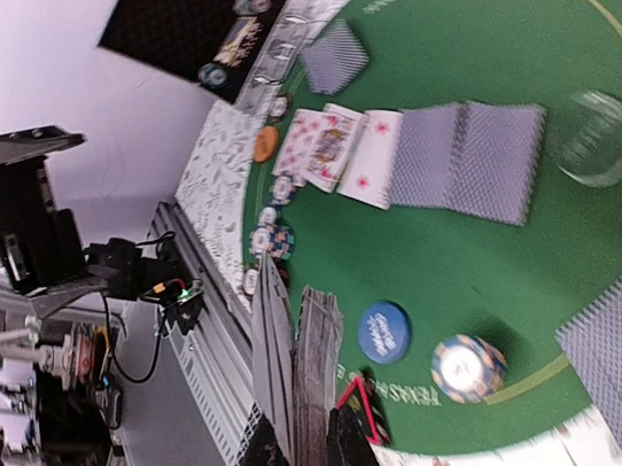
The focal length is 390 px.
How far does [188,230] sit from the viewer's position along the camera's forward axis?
0.621 metres

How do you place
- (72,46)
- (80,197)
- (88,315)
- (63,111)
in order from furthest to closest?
1. (88,315)
2. (80,197)
3. (63,111)
4. (72,46)

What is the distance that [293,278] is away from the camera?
398 millimetres

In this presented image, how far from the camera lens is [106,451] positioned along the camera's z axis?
2.948m

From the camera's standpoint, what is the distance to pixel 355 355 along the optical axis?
31.7 cm

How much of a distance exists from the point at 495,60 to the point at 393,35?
5.02 inches

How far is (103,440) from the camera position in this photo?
10.048 ft

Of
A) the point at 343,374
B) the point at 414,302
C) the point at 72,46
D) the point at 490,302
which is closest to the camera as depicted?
the point at 490,302

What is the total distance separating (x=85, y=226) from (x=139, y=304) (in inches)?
7.65

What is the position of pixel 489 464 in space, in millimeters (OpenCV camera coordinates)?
(119, 155, 212)

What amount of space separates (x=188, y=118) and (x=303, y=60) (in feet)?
1.153

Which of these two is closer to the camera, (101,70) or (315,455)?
(315,455)

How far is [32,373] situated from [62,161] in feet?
12.725

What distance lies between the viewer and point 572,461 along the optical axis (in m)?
0.173

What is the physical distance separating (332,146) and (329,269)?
0.124 m

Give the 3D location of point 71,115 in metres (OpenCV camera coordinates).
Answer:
(-0.429, -0.208, 0.589)

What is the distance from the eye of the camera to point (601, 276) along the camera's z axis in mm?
188

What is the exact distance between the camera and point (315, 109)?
0.427 meters

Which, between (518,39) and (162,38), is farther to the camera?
(162,38)

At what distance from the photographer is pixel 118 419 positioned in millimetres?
733

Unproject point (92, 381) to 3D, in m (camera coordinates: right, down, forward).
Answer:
(-0.500, 0.346, 0.760)

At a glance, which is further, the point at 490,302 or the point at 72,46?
the point at 72,46

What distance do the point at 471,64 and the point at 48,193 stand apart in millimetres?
358
